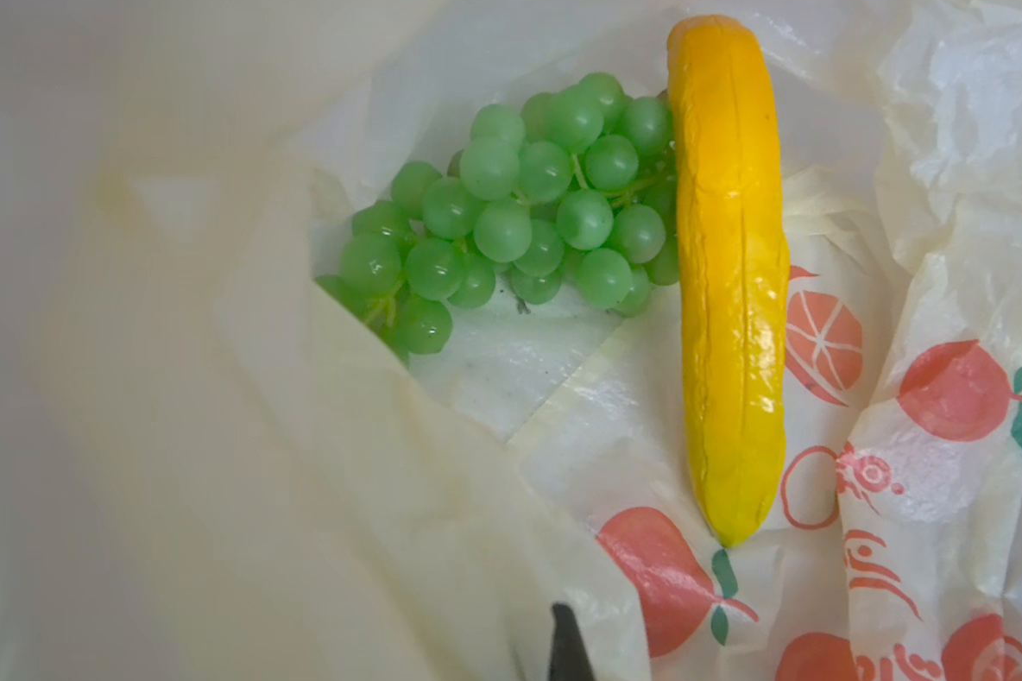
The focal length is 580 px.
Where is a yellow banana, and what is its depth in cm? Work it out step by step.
Position in the image: (729, 200)
Edge pixels: (680, 283), (787, 278)
Apparent span = √((787 − 680)² + (283 − 278)²) = 107 px
True span ≈ 3.3 cm
Depth = focal length × true span ÷ apparent span = 580 × 3.3 ÷ 107 = 17.9 cm
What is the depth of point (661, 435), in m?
0.217
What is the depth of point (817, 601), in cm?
20.0
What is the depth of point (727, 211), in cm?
17.7
